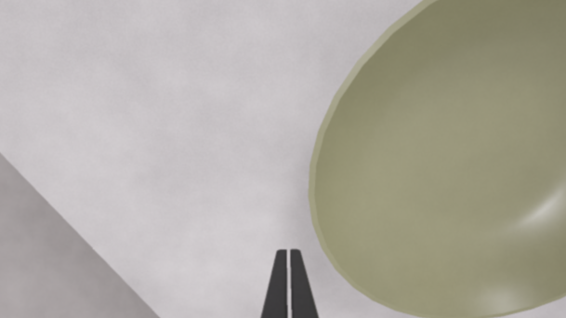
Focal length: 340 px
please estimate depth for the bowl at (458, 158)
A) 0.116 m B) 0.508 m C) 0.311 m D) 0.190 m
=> D
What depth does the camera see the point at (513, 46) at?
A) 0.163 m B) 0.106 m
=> A
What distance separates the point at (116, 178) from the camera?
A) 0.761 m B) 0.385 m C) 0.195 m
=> C
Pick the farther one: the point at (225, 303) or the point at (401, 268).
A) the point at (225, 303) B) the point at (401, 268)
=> A
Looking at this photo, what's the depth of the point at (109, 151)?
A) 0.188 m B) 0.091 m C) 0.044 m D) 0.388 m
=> A
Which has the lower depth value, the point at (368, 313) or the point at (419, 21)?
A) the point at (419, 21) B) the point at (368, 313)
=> A
